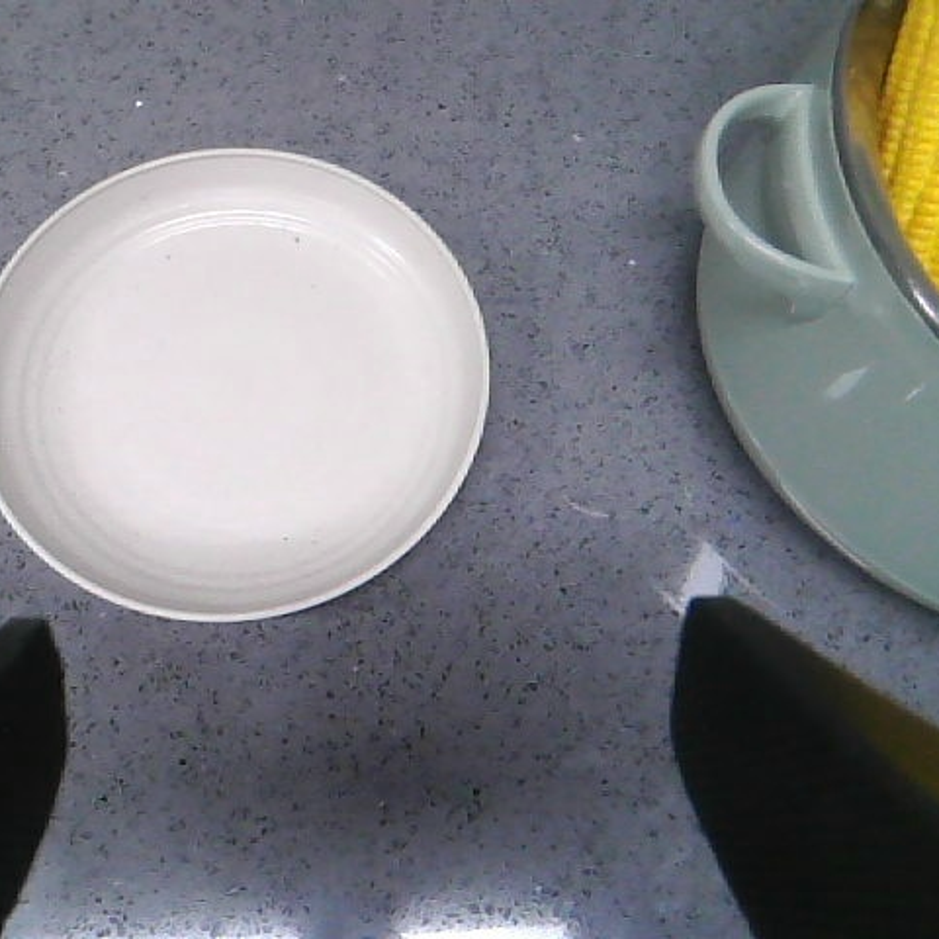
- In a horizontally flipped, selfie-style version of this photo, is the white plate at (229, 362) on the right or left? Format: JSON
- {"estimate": "right"}
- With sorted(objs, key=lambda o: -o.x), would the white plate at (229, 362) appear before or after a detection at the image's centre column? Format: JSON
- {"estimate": "after"}
